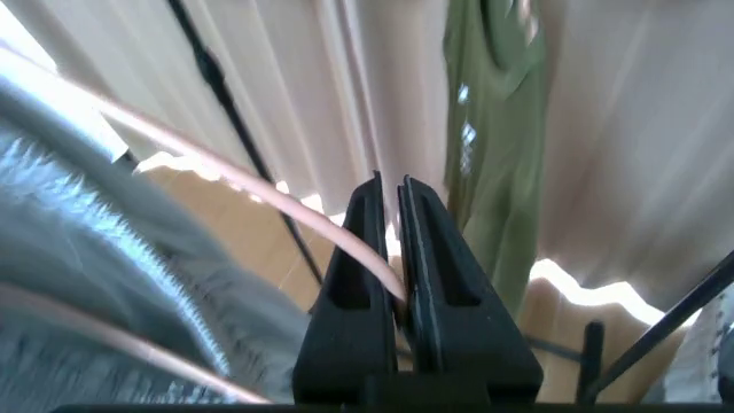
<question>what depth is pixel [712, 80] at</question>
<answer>55.6 centimetres</answer>
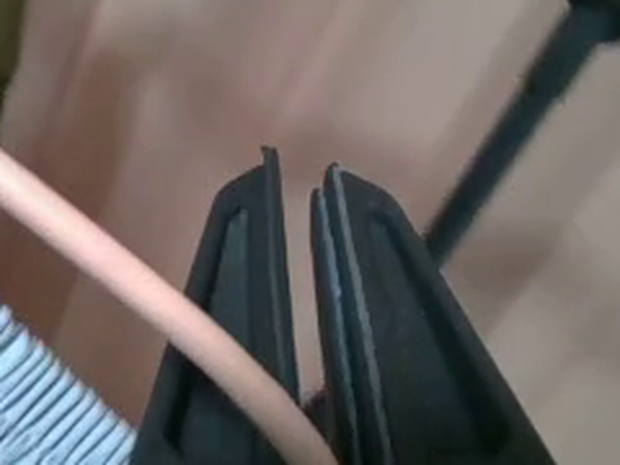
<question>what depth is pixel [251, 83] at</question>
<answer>74.1 centimetres</answer>
